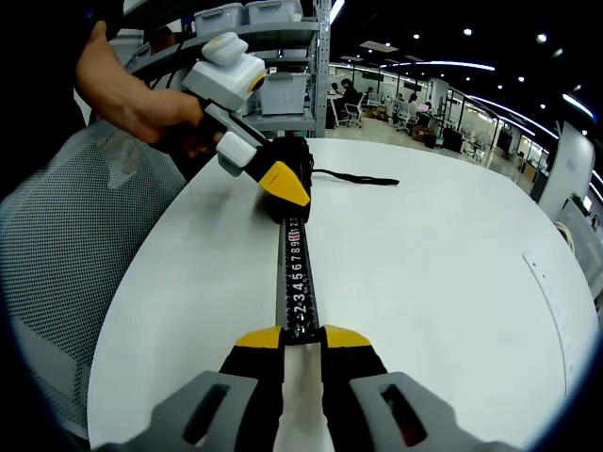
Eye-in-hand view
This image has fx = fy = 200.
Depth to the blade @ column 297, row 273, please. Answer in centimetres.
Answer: ~15 centimetres.
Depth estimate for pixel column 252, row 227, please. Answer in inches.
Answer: ~9 inches.
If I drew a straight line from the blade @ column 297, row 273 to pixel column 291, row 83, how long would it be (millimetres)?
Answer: ~1106 millimetres.
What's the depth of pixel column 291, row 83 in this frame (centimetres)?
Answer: ~86 centimetres.
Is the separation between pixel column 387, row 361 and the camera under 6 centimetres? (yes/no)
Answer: No.
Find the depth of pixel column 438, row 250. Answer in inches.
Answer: ~8 inches.
